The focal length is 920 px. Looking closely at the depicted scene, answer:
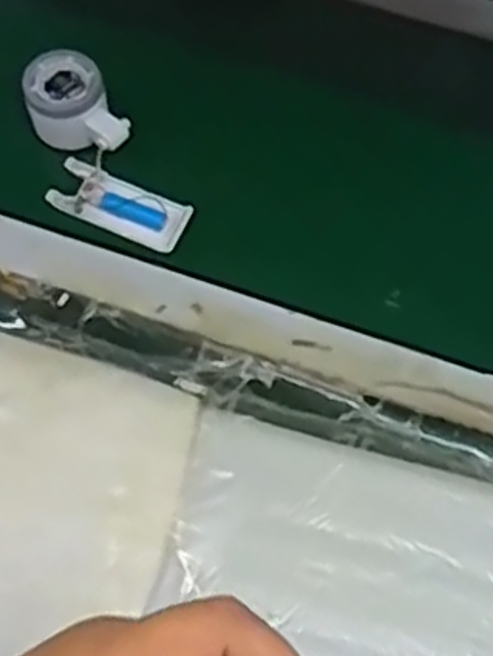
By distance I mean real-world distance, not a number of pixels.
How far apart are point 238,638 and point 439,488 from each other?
0.339 meters

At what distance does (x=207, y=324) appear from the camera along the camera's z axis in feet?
2.159

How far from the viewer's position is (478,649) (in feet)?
1.818

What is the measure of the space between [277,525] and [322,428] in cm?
7.5

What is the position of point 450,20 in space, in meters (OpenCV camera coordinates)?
(0.179, -0.268, 0.797)

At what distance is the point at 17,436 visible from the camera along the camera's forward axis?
23.83 inches

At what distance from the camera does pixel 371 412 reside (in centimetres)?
62.4

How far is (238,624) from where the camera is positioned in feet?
0.936

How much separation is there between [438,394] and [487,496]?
78 millimetres

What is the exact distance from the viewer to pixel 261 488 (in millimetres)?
597

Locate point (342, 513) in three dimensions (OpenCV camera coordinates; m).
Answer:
(0.062, 0.120, 0.587)

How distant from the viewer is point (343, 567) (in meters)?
0.576

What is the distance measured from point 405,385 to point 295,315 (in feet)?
0.309

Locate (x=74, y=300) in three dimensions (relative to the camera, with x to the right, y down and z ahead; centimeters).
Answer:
(-12.1, -1.9, 66.2)

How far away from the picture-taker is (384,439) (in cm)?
61.7

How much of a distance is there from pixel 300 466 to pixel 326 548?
0.183ft

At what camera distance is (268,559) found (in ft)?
1.907
